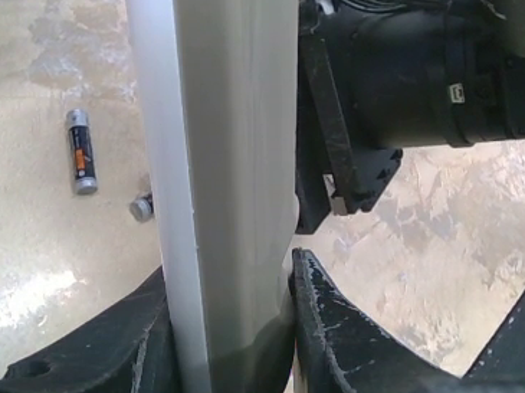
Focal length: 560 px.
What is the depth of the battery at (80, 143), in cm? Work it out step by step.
True span: about 4.4 cm
Edges: (76, 109), (86, 195)
Span in the image = sqrt((86 - 76)^2 + (195 - 109)^2) = 87 px
Depth = focal length * true span / span in the image = 560 * 4.4 / 87 = 28.3 cm
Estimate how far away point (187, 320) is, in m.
0.091
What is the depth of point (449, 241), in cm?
41.2
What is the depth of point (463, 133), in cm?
20.8
